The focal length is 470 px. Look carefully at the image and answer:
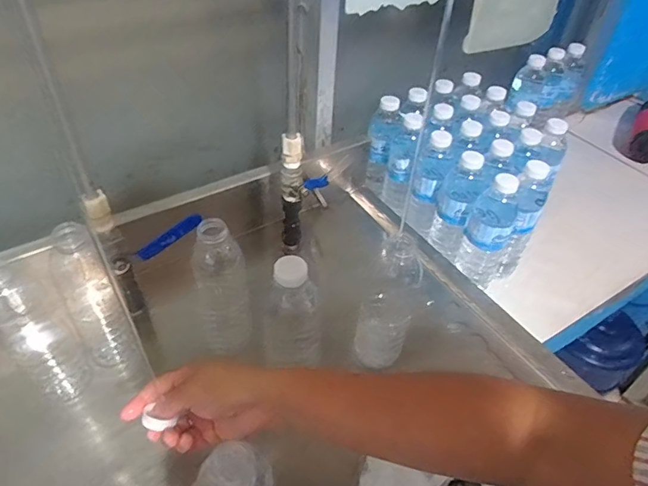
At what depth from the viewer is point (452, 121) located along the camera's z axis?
764 mm

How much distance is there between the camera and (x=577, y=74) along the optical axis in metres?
1.00

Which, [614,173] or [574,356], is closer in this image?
[614,173]

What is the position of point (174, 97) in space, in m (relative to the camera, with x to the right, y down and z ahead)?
(-0.219, -0.212, 0.693)

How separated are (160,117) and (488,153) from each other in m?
0.49

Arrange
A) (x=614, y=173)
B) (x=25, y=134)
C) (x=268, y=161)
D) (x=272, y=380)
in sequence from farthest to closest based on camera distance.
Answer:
(x=614, y=173) → (x=268, y=161) → (x=25, y=134) → (x=272, y=380)

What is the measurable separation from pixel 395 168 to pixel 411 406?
0.48m

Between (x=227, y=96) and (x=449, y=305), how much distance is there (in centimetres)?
45.5

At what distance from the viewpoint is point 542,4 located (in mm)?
889

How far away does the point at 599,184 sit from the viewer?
41.13 inches

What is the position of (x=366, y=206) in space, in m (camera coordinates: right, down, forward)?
(0.074, -0.063, 0.820)

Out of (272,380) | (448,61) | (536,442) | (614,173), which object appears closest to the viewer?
(536,442)

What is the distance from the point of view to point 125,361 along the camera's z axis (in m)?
0.60

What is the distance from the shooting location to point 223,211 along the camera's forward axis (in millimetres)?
753

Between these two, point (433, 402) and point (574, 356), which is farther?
point (574, 356)

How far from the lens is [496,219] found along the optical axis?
704 mm

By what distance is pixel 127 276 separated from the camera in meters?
0.60

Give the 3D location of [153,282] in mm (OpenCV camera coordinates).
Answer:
(-252, 58, 703)

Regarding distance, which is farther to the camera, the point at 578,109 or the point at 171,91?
the point at 578,109

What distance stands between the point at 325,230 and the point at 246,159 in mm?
183

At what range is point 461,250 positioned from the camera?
764 millimetres

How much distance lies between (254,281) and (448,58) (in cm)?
52.4

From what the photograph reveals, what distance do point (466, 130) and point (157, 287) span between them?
0.52 m
